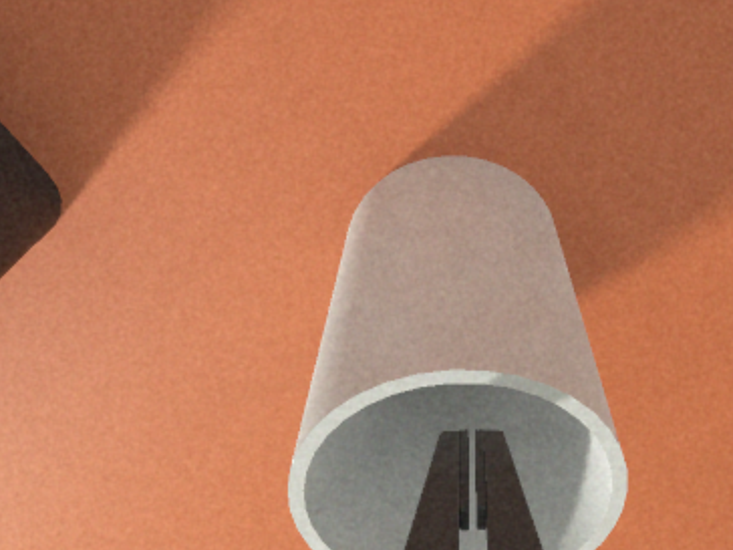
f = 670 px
the mug @ (442, 317) camera depth (metres)	0.13
measured depth of the point at (512, 432) (metres)	0.18
extra depth of the point at (272, 504) over the point at (337, 524) (metres)	0.13
